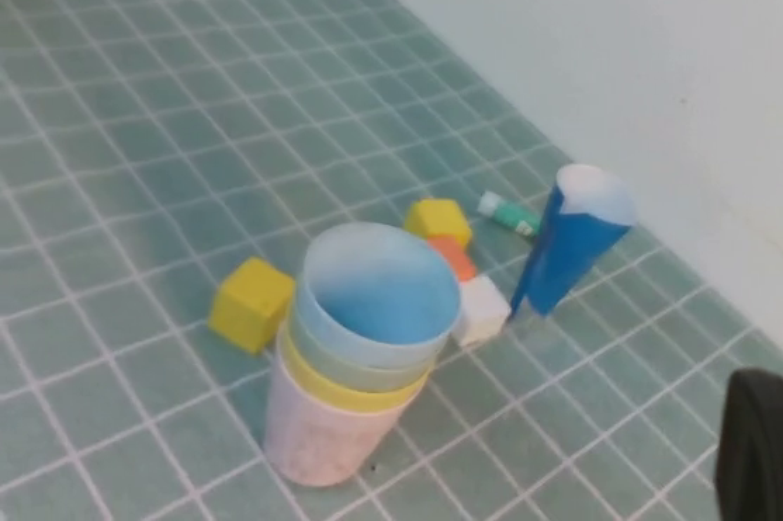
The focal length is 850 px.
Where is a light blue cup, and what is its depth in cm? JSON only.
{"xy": [380, 292], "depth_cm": 41.5}
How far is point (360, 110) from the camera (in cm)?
68.0
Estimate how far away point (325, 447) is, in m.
0.406
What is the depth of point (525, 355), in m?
0.549
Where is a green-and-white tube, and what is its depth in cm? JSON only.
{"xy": [510, 215], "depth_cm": 62.6}
